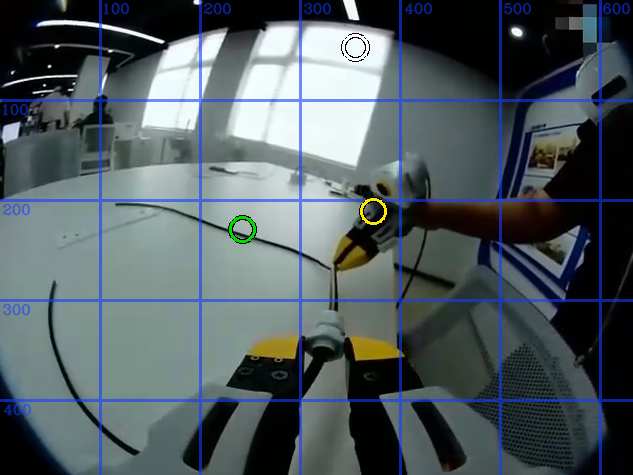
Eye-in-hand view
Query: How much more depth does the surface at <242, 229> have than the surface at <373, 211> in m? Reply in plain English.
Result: 0.164 meters farther.
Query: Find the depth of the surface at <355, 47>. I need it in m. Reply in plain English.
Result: It's 1.944 meters away.
